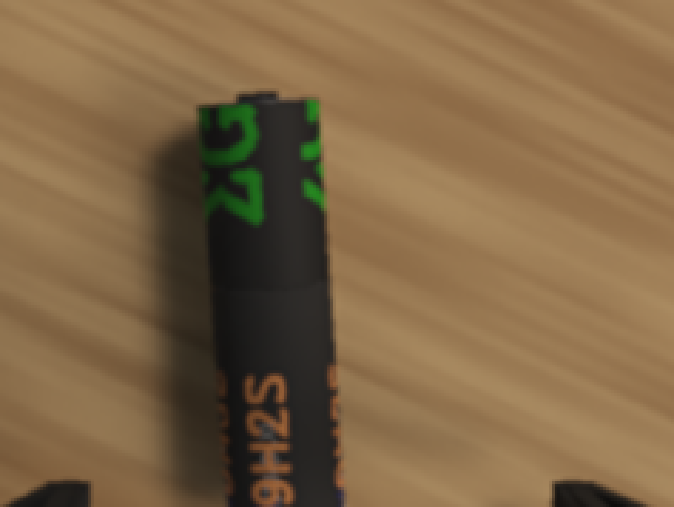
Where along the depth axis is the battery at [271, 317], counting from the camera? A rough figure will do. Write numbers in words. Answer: fifteen centimetres
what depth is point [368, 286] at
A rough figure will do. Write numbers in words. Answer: seventeen centimetres
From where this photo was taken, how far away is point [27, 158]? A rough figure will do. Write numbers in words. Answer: seventeen centimetres
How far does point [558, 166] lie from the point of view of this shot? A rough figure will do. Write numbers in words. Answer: seventeen centimetres
